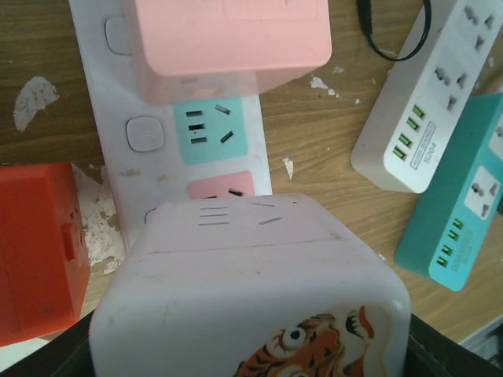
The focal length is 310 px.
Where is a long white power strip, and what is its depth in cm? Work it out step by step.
Position in the image: (405, 133)
Opposite edges: (391, 71), (464, 105)
Size in the image = √((464 − 391)² + (105 − 71)²) = 81 px
Actual size ≈ 5.7 cm
Depth = focal length × actual size / size in the image = 310 × 5.7 / 81 = 21.8 cm
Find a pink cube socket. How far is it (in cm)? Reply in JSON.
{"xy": [200, 49], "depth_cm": 8.4}
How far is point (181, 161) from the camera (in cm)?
14.4
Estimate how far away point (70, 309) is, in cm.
10.4
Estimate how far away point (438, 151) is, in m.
0.21
